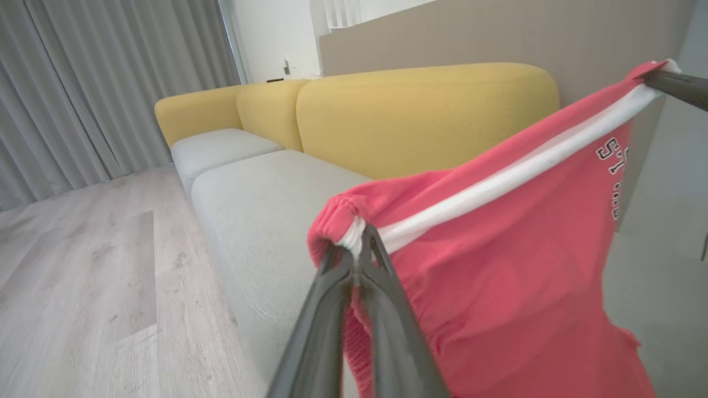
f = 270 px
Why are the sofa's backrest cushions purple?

They're yellow, not purple.

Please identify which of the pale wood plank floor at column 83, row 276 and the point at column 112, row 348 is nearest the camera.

Of the pale wood plank floor at column 83, row 276 and the point at column 112, row 348, the one in front from the camera's view is the point at column 112, row 348.

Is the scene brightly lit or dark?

The scene is brightly lit.

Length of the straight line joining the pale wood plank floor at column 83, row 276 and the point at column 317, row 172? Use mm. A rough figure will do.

Measured point to point, the pale wood plank floor at column 83, row 276 and the point at column 317, row 172 are 1236 mm apart.

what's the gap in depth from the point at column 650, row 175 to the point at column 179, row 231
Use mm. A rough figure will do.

The front-to-back separation from the point at column 650, row 175 back to the point at column 179, row 231 is 676 mm.

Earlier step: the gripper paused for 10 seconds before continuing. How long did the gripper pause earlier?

It paused for 10 seconds.

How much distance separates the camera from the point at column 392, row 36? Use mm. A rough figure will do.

The camera depth at the point at column 392, row 36 is 1122 mm.

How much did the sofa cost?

Can't tell from the photo.

